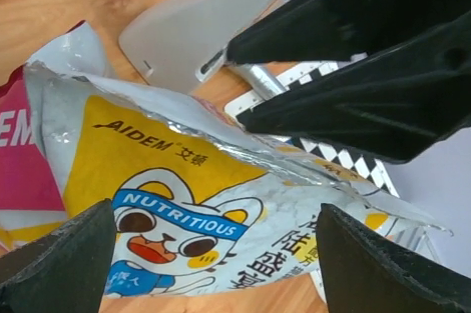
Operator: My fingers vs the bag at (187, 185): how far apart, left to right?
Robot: left 1.6 cm
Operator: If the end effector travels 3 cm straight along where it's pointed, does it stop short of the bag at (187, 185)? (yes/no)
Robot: yes
